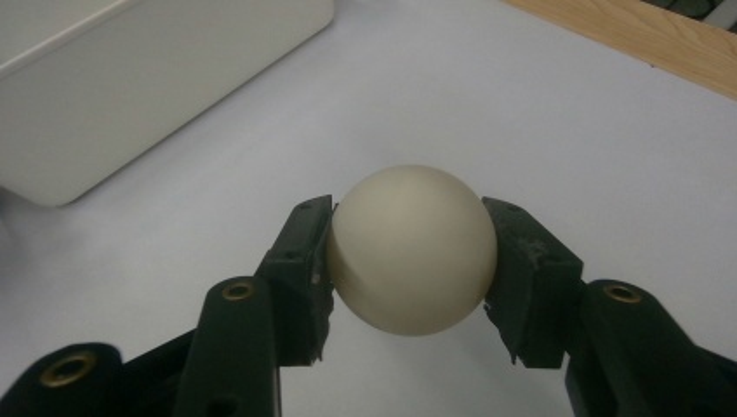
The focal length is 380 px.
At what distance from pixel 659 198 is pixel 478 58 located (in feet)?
0.51

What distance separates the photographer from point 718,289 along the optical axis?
192mm

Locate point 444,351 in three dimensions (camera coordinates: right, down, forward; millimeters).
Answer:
(38, 73, 190)

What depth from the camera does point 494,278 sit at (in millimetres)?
88

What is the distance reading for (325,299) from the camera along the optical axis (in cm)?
8.6

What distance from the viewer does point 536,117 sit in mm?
257

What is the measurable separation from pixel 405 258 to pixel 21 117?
0.766ft

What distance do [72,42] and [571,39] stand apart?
33.0 cm

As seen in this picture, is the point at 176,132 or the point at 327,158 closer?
the point at 327,158

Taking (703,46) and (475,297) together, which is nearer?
(475,297)

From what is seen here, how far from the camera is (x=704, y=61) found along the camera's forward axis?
0.29 m

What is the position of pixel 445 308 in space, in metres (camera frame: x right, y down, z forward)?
(0.017, 0.022, 0.083)

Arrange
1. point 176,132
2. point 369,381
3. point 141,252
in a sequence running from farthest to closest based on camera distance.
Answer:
point 176,132 > point 141,252 > point 369,381

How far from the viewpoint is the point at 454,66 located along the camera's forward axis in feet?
0.95

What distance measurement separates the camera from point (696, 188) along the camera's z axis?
0.721 feet

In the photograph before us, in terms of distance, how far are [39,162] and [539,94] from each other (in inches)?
12.73

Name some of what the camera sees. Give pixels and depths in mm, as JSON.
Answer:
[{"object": "cream ball", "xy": [411, 251], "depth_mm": 82}]

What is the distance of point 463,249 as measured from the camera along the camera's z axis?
83 millimetres
